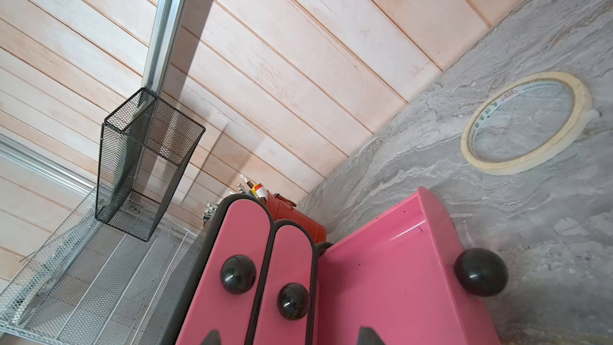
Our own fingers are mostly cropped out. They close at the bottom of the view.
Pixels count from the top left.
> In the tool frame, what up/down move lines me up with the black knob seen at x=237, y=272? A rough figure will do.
7 cm down
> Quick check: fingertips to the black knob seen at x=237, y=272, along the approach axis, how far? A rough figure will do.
approx. 11 cm
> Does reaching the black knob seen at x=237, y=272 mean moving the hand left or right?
left
